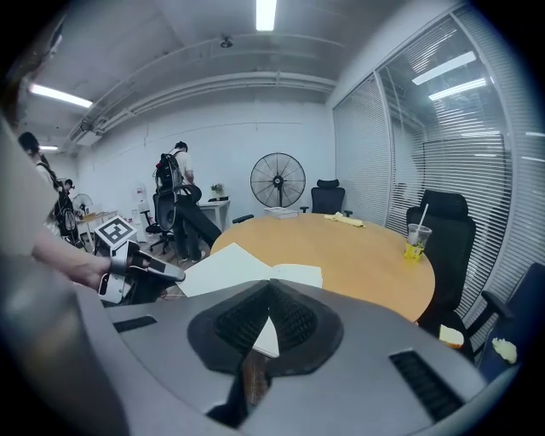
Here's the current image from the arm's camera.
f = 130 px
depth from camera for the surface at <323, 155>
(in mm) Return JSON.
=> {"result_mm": 2102}
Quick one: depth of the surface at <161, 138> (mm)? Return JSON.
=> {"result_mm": 1912}
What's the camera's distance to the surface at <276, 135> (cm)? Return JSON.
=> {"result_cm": 208.3}
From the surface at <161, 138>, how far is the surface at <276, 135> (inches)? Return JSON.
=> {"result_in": 93.0}
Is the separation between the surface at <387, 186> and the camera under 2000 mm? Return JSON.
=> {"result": true}
